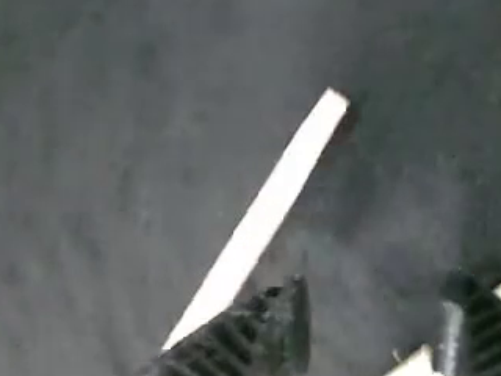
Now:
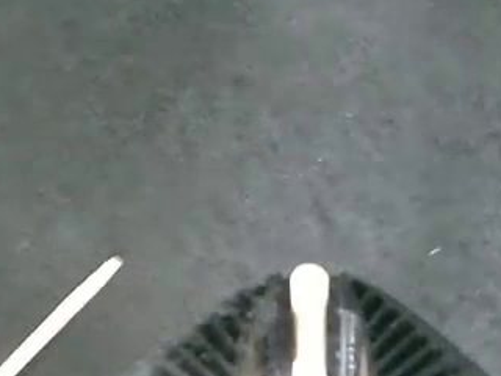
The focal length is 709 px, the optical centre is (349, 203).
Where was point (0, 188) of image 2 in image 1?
out of view
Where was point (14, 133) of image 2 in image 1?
out of view
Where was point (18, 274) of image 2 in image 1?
out of view
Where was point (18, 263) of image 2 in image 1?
out of view
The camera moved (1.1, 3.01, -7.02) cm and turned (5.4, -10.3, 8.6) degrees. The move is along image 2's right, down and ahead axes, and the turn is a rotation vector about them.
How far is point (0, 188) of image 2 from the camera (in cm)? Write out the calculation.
Match in image 1: out of view, so can't triangulate
Depth ≈ 24.4 cm
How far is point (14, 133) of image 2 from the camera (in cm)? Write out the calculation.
Match in image 1: out of view, so can't triangulate
Depth ≈ 23.4 cm
